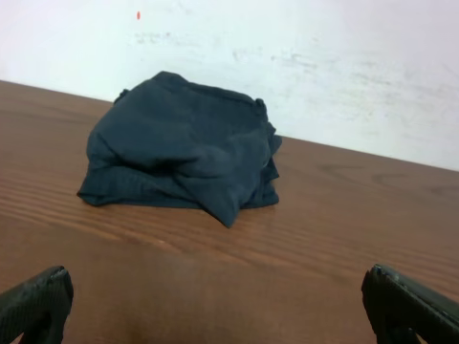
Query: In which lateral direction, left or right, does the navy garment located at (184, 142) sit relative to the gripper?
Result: left
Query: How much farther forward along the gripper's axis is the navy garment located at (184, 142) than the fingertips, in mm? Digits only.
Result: 269
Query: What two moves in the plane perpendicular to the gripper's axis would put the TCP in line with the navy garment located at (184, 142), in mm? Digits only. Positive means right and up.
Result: (-41, -56)
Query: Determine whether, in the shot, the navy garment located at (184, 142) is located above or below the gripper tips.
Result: above
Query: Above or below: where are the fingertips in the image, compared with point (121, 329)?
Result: above
